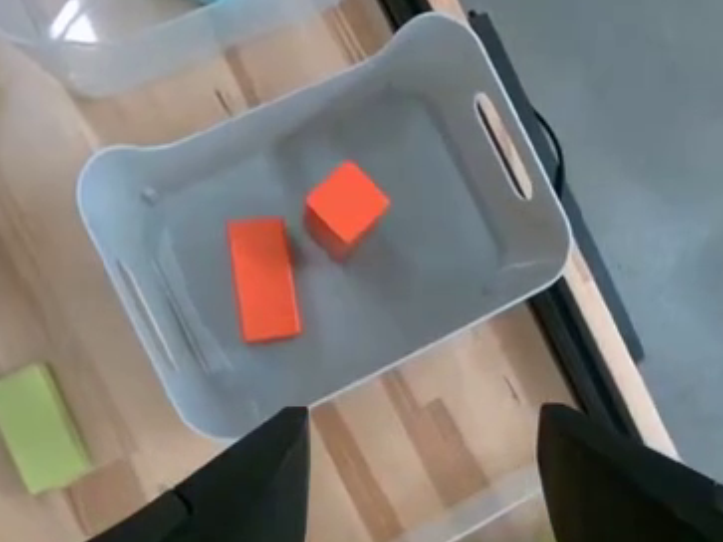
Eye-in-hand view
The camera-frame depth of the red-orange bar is 0.333 meters.
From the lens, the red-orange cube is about 0.310 meters away.
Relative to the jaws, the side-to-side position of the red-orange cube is 0.023 meters to the left.
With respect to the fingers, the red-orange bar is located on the left.
